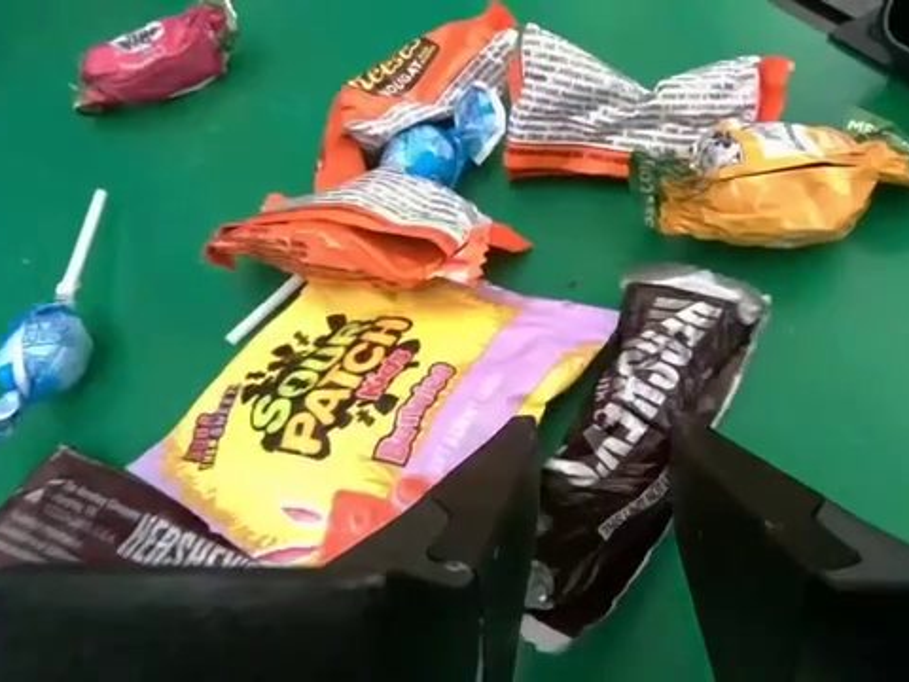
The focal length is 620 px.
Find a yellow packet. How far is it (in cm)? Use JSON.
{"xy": [381, 377], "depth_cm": 12.8}
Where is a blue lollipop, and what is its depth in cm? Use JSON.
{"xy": [40, 360], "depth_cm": 14.4}
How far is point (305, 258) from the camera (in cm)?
13.8
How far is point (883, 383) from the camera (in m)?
0.122
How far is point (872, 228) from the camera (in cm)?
14.1
